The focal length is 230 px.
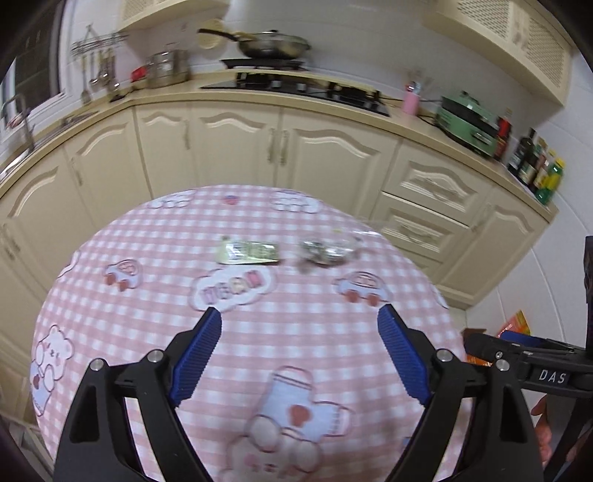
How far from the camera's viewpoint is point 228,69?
0.72 meters

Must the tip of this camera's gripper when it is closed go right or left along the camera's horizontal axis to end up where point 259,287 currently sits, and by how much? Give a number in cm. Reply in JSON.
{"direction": "left", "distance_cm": 4.2}

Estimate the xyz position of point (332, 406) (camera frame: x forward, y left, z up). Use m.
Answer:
(0.164, -0.030, -0.139)

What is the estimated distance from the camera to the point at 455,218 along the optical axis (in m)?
0.73

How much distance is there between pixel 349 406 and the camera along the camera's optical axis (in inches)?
6.50

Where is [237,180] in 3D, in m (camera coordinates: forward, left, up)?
(0.915, 0.259, 0.290)

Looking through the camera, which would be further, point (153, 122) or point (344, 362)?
point (153, 122)

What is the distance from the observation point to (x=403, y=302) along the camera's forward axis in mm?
248

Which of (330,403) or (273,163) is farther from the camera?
(273,163)

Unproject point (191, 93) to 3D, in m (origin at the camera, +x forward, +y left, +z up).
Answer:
(0.668, 0.417, 0.604)

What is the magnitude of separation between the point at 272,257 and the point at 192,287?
0.10 metres

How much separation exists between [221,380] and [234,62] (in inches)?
40.87

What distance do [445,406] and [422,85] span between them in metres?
1.25

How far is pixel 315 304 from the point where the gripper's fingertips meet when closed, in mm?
109

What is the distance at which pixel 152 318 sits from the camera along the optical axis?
194 mm

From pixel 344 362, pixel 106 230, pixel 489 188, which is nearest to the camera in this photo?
pixel 344 362

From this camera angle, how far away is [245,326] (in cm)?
20.9

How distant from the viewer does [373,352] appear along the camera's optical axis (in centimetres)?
20.4

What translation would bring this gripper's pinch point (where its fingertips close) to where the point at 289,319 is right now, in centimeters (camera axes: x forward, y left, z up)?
(9.0, 0.9, -3.6)

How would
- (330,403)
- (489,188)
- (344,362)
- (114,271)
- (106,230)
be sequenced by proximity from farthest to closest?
(489,188)
(106,230)
(114,271)
(344,362)
(330,403)

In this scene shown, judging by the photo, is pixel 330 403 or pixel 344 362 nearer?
pixel 330 403

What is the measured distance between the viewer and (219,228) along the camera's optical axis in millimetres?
292

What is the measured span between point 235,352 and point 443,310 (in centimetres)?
25.1

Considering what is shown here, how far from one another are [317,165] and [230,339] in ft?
2.31

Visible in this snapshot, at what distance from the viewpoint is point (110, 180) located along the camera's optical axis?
79.7 centimetres

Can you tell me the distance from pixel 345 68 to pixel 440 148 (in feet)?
2.33

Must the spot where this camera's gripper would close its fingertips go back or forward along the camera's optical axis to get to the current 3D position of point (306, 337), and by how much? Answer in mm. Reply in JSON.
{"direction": "forward", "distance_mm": 79}
